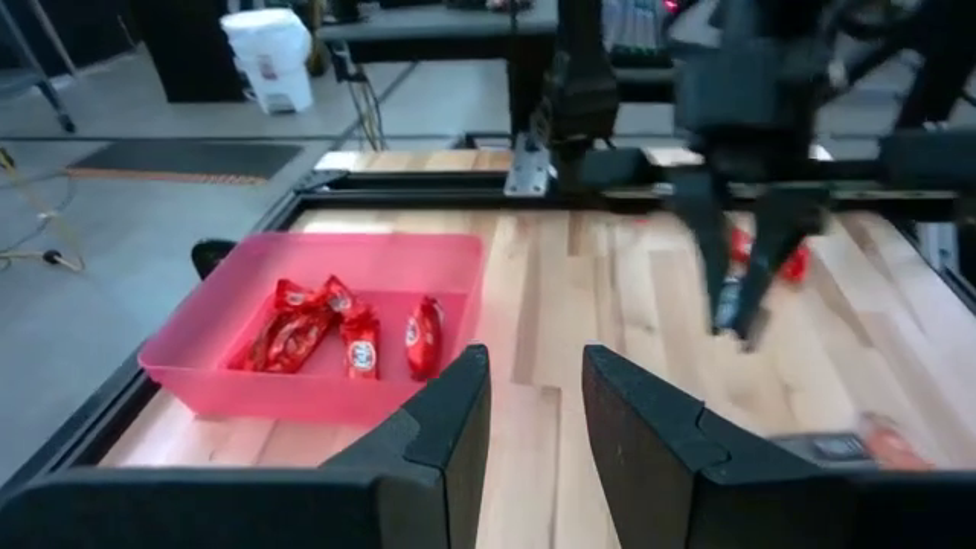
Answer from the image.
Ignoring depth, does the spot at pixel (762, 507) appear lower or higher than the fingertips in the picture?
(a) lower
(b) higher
a
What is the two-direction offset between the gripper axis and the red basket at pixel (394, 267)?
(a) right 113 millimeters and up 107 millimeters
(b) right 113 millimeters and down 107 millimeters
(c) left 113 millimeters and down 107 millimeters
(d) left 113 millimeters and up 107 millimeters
c
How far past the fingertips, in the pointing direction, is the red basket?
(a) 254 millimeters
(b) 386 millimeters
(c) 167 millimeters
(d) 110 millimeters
b
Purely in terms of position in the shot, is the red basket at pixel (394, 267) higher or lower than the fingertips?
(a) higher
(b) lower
a
